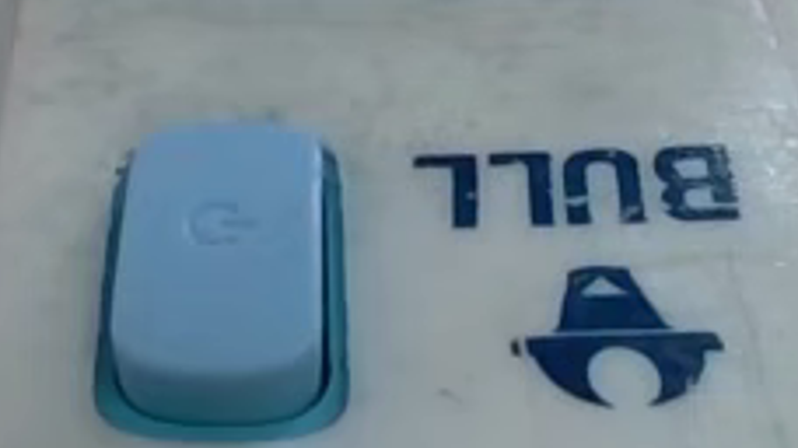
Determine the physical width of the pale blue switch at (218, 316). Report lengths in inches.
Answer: Best guess: 0.4 in.
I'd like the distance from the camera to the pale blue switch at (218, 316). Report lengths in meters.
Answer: Looks like 0.068 m.
